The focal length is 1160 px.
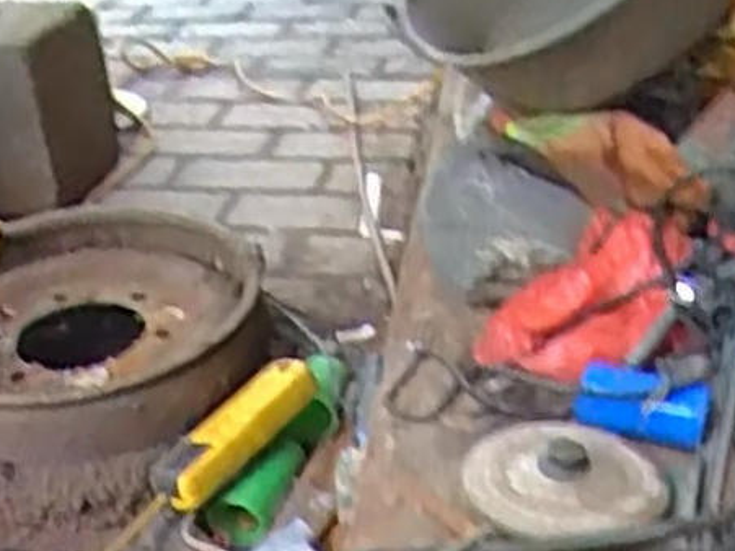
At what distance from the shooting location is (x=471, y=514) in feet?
2.737

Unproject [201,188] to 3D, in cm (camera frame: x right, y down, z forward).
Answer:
(-28.9, -15.2, 201.8)

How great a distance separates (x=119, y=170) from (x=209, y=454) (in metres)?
1.063

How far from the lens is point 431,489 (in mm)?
899

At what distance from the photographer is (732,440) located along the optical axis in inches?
34.38

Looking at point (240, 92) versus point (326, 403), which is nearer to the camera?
point (326, 403)

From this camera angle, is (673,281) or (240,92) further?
(240,92)

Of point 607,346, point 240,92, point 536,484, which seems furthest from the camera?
point 240,92

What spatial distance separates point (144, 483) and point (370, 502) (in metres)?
0.303

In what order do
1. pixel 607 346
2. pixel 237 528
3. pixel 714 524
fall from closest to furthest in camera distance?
pixel 714 524 → pixel 607 346 → pixel 237 528

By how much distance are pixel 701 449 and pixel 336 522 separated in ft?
1.248

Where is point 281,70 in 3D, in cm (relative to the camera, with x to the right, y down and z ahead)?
(-20.3, -48.0, 274.1)

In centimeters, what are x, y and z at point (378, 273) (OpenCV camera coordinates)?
(1.6, -0.3, 167.0)

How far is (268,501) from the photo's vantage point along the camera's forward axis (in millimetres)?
1142

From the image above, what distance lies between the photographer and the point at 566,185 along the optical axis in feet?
3.715

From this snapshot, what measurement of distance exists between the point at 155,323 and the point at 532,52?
0.525 metres

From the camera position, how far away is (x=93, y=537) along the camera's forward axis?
1.143 metres

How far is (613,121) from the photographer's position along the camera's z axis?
1.103 metres

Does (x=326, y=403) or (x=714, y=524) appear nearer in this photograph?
(x=714, y=524)

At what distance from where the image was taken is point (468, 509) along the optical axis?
0.837 m

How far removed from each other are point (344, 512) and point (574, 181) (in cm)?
38.5

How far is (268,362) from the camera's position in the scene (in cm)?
118.7

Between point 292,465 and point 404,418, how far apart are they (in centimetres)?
21.1
